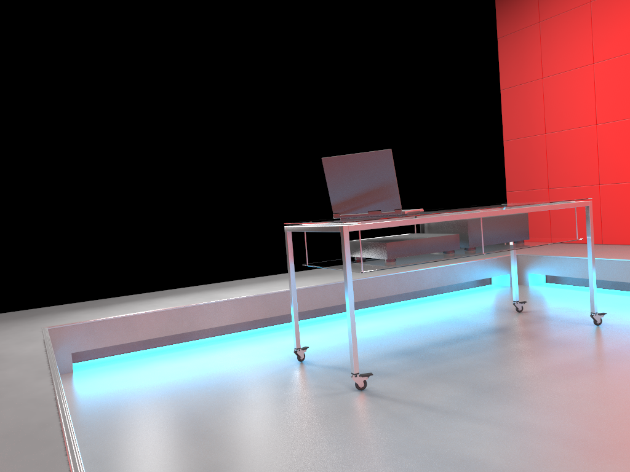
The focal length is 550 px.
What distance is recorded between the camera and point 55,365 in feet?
6.55

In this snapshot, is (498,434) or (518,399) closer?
(498,434)

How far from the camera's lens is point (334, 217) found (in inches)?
99.1

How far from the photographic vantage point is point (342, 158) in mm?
2397

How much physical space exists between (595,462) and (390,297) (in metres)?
2.55

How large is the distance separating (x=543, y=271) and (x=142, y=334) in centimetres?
295

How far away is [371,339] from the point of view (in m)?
3.02

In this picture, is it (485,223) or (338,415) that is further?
(485,223)

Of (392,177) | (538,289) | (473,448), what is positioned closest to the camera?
(473,448)

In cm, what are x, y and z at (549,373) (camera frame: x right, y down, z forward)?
(96, 57, 225)

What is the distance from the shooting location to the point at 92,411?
2.22 m

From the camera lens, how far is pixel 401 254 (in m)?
2.49

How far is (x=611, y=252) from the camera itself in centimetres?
399

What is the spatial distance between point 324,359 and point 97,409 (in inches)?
41.4

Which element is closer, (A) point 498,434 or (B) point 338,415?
(A) point 498,434

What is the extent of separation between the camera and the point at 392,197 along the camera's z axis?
7.69 ft

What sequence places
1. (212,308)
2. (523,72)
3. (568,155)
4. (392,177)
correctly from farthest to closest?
(523,72), (568,155), (212,308), (392,177)

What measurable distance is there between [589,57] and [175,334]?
3.94m

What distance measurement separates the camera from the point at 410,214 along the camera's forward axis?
7.97 ft

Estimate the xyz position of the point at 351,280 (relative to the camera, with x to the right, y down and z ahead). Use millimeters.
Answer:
(147, 179, 2187)

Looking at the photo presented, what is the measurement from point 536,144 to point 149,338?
3877 mm

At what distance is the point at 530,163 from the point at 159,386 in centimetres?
406

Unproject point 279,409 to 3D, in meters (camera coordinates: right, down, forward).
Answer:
(-0.13, 0.66, 2.08)
